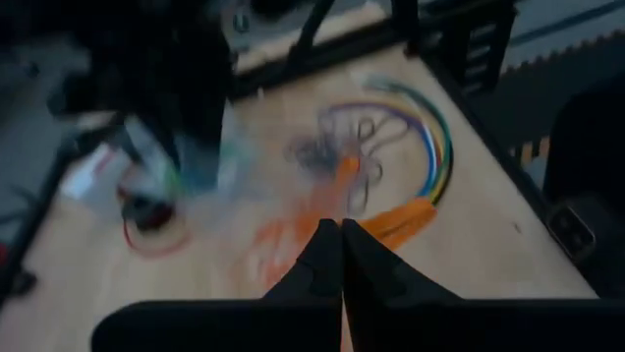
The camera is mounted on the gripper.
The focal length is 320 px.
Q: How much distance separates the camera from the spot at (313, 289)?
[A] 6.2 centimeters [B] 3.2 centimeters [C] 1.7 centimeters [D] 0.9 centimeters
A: [A] 6.2 centimeters
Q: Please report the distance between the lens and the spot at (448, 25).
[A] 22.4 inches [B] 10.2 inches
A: [A] 22.4 inches
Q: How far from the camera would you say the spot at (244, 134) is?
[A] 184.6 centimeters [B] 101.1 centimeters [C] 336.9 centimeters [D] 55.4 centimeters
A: [D] 55.4 centimeters
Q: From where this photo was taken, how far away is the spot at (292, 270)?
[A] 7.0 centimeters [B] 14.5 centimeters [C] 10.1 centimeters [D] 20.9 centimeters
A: [A] 7.0 centimeters
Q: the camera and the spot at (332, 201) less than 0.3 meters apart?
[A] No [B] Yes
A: [A] No
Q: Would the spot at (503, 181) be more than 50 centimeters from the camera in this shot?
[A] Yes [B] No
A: [B] No
